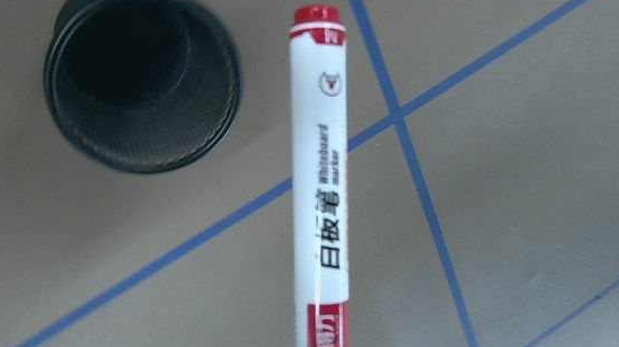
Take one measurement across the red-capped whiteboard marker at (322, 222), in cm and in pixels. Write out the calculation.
Physical span ≈ 1.4 cm
Edge pixels: (295, 223), (346, 222)
Span in pixels = √((346 − 295)² + (223 − 222)²) = 51 px
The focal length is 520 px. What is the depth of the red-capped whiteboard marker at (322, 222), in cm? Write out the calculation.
Depth = focal length × physical span / span in pixels = 520 × 1.4 / 51 = 14.3 cm
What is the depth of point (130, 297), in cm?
41.9
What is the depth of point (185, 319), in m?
0.449
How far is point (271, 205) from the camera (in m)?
0.430
